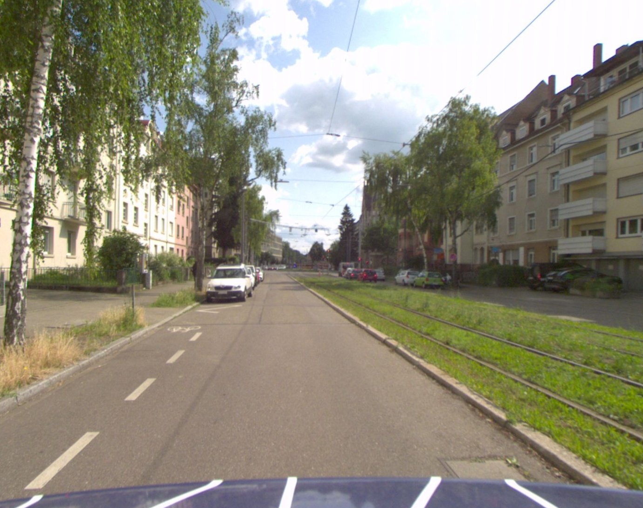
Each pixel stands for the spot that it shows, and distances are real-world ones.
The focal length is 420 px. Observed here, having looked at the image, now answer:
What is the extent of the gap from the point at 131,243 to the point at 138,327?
571 inches

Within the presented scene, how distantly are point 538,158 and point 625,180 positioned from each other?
34.2ft

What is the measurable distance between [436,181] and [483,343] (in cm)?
3023

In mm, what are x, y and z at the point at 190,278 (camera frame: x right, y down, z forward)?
(-10919, 2063, 33785)

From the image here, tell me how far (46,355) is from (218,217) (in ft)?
212

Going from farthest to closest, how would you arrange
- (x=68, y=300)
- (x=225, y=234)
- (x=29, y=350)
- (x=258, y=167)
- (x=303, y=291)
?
(x=225, y=234) > (x=303, y=291) > (x=258, y=167) > (x=68, y=300) > (x=29, y=350)

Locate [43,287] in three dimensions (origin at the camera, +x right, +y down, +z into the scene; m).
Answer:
(-12.83, 1.54, 18.49)

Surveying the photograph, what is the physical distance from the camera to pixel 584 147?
35126 mm

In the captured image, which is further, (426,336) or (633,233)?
(633,233)

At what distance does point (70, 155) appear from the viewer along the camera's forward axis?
6659 mm

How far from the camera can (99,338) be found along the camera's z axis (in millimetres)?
8540

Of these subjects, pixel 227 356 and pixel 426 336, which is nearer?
pixel 227 356

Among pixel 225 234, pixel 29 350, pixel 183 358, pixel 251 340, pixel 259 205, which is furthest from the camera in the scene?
pixel 225 234

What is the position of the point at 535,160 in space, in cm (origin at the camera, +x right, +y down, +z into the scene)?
(2010, -887, 4251)

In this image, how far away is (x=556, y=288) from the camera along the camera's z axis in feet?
93.5

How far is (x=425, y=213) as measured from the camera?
42.8 meters

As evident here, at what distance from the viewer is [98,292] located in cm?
1874

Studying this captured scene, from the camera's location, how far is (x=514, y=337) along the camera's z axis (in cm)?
963

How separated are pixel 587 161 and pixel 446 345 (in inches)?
1227

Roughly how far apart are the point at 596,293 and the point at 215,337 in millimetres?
23575

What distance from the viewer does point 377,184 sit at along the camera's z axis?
43.1 meters

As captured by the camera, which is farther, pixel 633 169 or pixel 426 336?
pixel 633 169

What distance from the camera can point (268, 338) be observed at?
956 centimetres
